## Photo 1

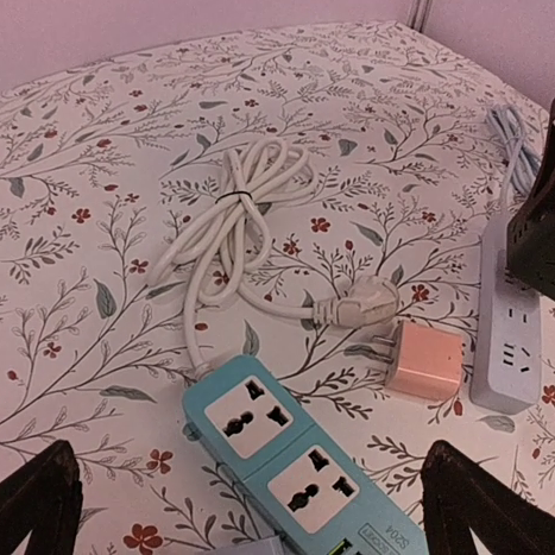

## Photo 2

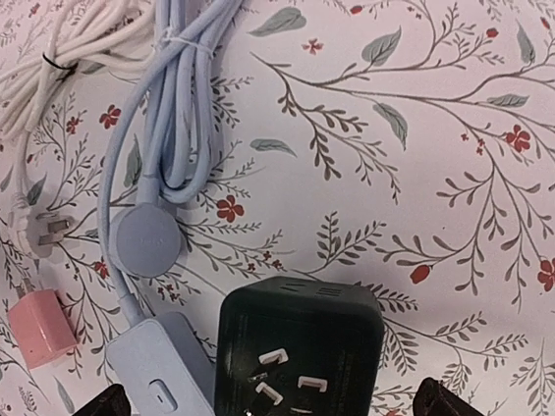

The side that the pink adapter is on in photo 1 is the right.
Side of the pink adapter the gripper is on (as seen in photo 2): right
